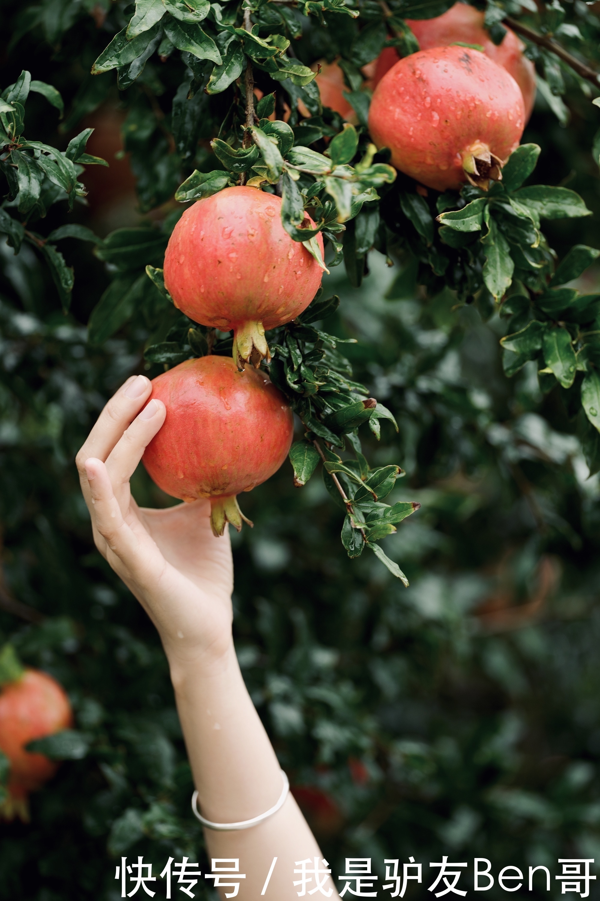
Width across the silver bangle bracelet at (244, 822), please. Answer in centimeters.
5.7 centimeters.
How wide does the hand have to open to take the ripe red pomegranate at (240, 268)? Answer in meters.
0.091 meters.
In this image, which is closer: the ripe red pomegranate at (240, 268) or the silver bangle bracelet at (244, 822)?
The ripe red pomegranate.
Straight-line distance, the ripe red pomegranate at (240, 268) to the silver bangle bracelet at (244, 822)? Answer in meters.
0.375 meters.
